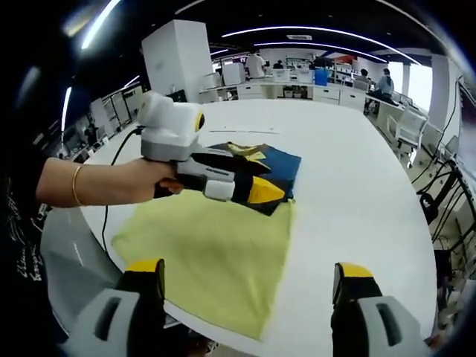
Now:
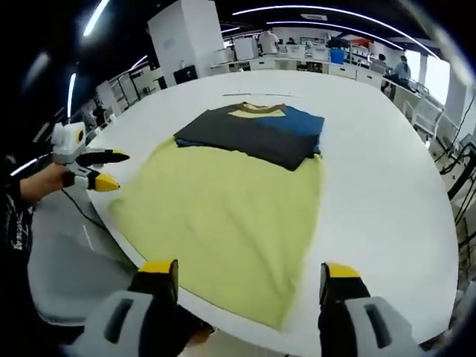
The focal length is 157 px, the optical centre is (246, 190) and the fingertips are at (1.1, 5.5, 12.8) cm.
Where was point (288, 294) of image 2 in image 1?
[264, 312]
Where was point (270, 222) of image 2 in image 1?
[248, 258]
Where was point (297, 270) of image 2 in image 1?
[271, 293]
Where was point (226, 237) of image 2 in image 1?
[212, 268]
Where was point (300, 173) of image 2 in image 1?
[274, 217]
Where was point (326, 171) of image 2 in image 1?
[298, 213]
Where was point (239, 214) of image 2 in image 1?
[223, 252]
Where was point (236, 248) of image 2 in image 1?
[220, 276]
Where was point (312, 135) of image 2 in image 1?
[287, 180]
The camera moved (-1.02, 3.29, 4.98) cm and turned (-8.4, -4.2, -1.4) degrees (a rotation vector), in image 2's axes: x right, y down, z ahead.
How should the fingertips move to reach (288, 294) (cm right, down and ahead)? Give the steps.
Match in image 1: (264, 312)
Lens distortion: too large to triangulate
Depth ≈ 12.3 cm
Right of the camera ≈ 4.1 cm
Down from the camera ≈ 10.1 cm
From the fingertips = (right, down, depth) − fingertips = (4.1, 10.1, 12.3) − (1.1, 5.5, 12.8) = (3.0, 4.6, -0.5) cm
Between the fingers? no
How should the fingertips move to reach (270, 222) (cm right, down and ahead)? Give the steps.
Match in image 1: (248, 258)
Lens distortion: small
Without the rotation = (248, 258) rotated by (8.4, 4.2, 1.4) degrees = (258, 232)
Parallax in x = 258 − 270 = -12 px
Pixels from centre = 258 − 246 = 12 px
Depth = (focal length × move right − pixels from centre × move ahead) ÷ parallax = (157 × (-1.02) − 12 × 4.98) ÷ (-12) = (-160.14 − 59.76) ÷ (-12) = -219.9 ÷ (-12) = 18.3 cm
Right of the camera ≈ 2.9 cm
Down from the camera ≈ 3.9 cm
From the fingertips = (right, down, depth) − fingertips = (2.9, 3.9, 18.3) − (1.1, 5.5, 12.8) = (1.8, -1.6, 5.5) cm
Between the fingers? no
